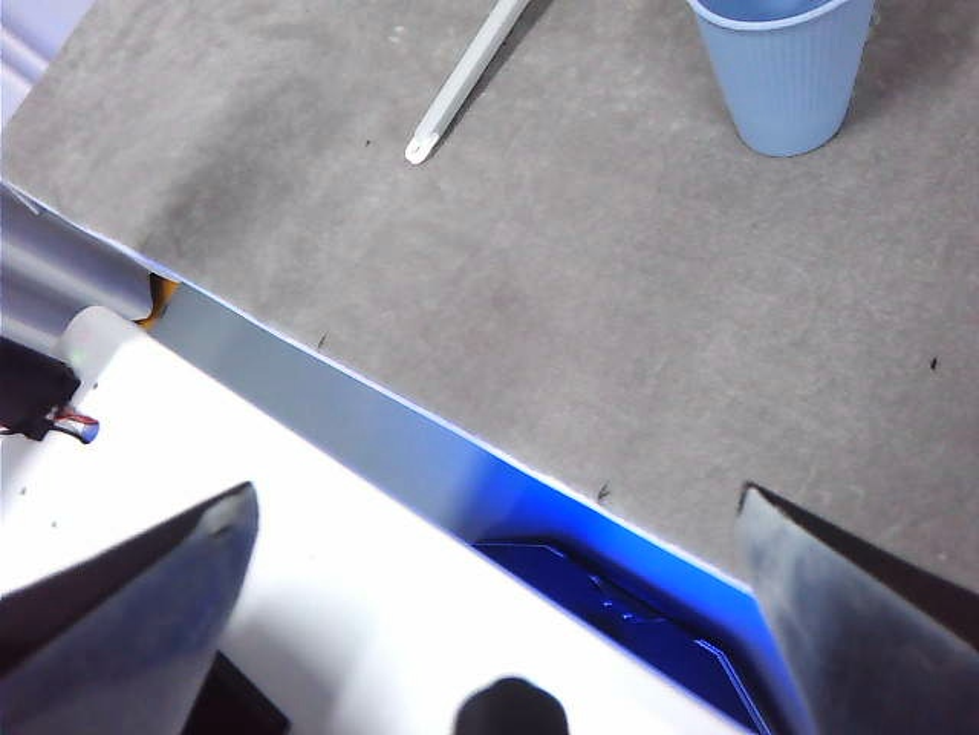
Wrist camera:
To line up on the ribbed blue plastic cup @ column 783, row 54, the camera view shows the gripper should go up.
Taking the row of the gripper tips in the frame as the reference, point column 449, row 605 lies below it.
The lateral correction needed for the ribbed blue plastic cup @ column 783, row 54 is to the right.
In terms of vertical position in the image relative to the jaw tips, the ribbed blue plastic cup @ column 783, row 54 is further up.
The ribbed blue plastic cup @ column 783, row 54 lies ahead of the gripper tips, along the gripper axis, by 20.5cm.
